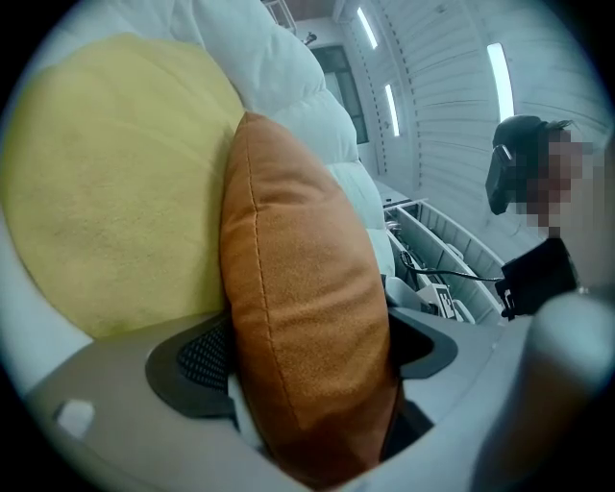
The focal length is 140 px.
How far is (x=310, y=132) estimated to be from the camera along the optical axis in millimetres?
297

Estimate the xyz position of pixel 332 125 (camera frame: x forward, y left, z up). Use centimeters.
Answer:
(31.5, -5.9, 29.9)

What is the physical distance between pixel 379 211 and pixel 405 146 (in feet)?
13.01

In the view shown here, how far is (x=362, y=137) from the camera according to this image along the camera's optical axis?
3.99m

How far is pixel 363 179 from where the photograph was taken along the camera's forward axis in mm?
395

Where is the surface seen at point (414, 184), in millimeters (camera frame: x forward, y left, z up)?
(2977, -2596, 1372)

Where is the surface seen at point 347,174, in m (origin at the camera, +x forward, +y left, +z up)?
(0.367, -0.104, 0.180)

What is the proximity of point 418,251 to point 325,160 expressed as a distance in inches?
73.02

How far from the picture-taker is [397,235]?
164.8 cm

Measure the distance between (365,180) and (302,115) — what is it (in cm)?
24.9

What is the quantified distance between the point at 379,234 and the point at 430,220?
6.746 ft

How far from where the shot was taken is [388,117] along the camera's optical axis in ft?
9.49

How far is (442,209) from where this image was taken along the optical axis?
240.8 cm

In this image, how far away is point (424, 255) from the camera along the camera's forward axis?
57.63 inches

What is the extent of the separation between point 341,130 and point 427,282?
1181 mm

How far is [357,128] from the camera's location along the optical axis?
3.84 m

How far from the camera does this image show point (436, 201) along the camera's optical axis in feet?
8.25
